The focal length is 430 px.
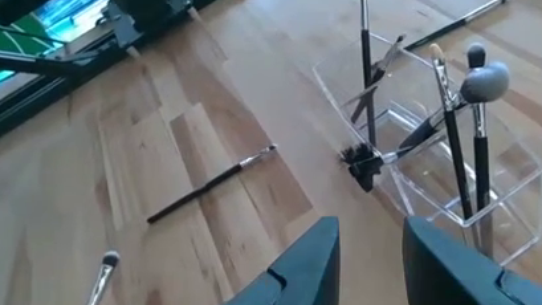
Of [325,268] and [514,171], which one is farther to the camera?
[514,171]

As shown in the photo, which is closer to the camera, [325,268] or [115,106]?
[325,268]

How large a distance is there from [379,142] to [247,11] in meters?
0.34

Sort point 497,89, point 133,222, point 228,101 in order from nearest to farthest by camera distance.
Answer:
point 497,89 < point 133,222 < point 228,101

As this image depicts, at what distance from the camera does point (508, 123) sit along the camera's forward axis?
12.49 inches

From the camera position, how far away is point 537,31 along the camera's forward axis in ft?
1.19

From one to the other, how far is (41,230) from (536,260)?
48.5 centimetres

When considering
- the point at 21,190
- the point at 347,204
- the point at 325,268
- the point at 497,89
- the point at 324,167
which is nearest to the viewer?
the point at 325,268

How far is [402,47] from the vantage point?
0.43m

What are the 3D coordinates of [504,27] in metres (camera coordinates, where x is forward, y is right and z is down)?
(0.383, 0.222, -0.120)

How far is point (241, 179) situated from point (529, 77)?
27.0cm

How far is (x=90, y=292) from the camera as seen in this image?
16.20 inches

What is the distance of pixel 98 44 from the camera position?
2.371ft

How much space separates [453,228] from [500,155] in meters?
0.07

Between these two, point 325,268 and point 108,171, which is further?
point 108,171

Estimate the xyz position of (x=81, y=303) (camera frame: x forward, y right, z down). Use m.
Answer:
(0.408, -0.165, 0.134)

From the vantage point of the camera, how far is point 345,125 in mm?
397

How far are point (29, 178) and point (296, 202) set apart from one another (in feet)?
1.27

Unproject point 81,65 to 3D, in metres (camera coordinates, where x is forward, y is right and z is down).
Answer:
(0.686, -0.275, -0.128)

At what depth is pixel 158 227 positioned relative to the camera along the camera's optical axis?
0.42 meters

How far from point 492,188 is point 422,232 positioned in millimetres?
236

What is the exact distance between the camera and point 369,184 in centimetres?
21.3

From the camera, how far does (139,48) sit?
2.264 ft
